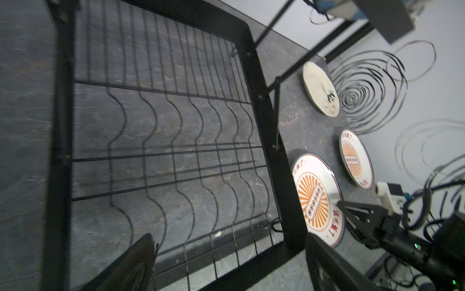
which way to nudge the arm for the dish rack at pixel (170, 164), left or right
left

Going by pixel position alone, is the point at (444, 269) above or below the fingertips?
below

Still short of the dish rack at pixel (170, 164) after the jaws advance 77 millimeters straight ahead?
yes

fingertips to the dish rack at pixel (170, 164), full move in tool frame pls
left by 86 millimeters, down by 39 millimeters, forward by 142 millimeters

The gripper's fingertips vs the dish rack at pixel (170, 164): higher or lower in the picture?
lower

